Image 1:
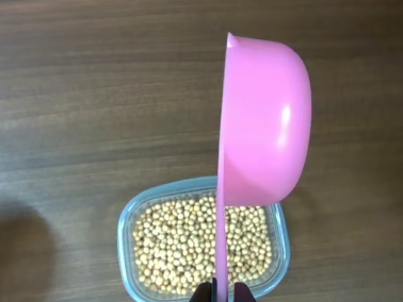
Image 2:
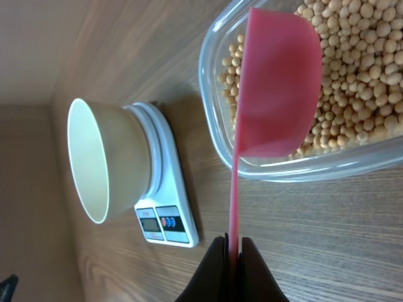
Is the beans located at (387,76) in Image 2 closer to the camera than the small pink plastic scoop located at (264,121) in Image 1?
no
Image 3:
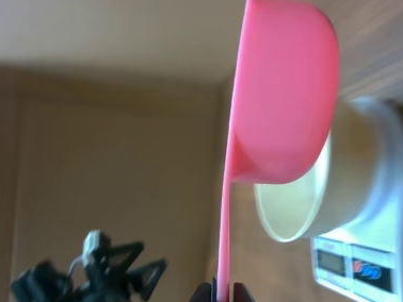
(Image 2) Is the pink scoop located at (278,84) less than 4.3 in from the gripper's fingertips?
yes
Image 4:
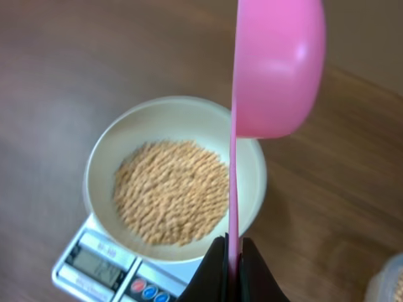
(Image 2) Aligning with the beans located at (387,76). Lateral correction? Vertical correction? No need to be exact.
3 in right, 2 in up
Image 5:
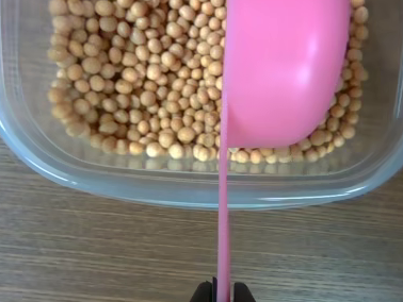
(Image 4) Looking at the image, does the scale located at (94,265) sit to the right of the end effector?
no
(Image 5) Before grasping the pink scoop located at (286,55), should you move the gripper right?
yes
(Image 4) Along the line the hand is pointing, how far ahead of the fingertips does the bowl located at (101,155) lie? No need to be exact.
7 in
